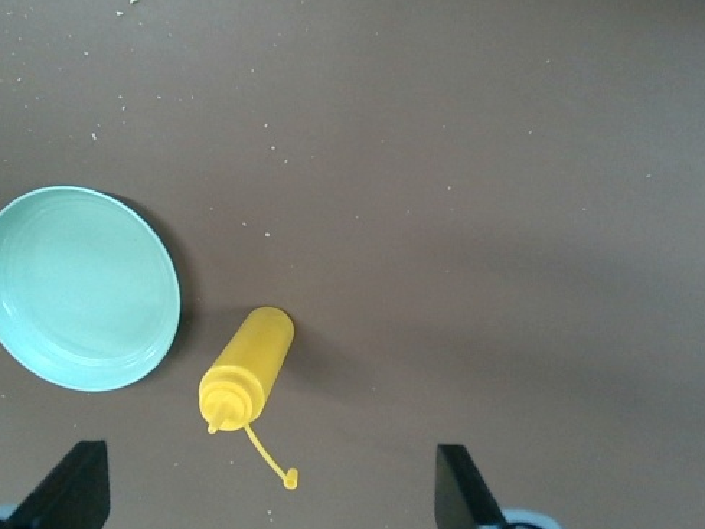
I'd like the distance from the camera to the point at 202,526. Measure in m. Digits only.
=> 0.586
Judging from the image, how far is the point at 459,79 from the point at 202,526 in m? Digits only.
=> 0.511
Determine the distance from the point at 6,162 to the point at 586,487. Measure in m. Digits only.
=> 0.625
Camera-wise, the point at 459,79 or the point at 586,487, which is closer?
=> point at 459,79
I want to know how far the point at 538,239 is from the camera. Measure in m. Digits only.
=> 0.486
